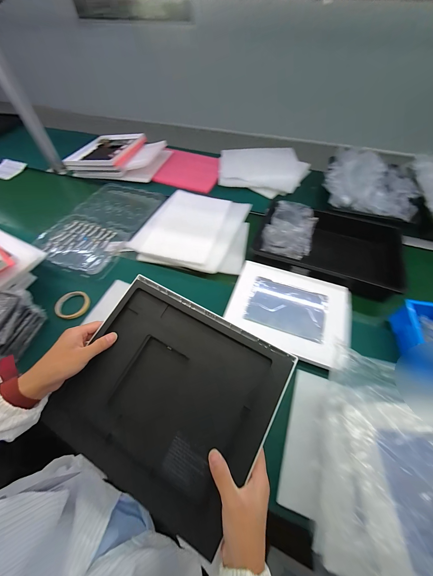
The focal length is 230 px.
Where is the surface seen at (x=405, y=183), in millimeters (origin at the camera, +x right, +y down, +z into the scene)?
(705, -391, 837)

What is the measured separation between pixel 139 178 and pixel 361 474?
1173mm

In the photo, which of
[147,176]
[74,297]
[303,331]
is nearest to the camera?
[303,331]

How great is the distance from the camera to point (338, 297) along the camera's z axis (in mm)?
648

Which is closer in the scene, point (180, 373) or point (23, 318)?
point (180, 373)

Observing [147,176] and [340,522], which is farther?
[147,176]

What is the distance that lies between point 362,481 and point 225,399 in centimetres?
26.9

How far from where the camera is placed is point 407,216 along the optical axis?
29.27 inches

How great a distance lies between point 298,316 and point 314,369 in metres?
0.133

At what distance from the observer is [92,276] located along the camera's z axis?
721 millimetres

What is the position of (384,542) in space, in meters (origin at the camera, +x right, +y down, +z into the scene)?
(0.236, 0.356, 0.326)

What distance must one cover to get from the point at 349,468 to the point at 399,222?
2.458 ft

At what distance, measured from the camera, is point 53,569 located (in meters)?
0.233

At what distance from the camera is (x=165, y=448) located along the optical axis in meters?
0.308

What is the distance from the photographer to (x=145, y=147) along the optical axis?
1067 mm

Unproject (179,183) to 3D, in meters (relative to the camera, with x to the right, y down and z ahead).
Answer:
(-0.165, -0.468, 1.007)

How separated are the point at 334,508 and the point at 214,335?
33.7 centimetres

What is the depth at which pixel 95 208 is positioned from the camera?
0.939m

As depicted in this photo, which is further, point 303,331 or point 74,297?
point 74,297

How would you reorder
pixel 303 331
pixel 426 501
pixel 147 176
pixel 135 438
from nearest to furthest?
pixel 135 438
pixel 426 501
pixel 303 331
pixel 147 176

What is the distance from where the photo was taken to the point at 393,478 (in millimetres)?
370

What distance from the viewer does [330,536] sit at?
364 mm

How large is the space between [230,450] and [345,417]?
0.825 feet
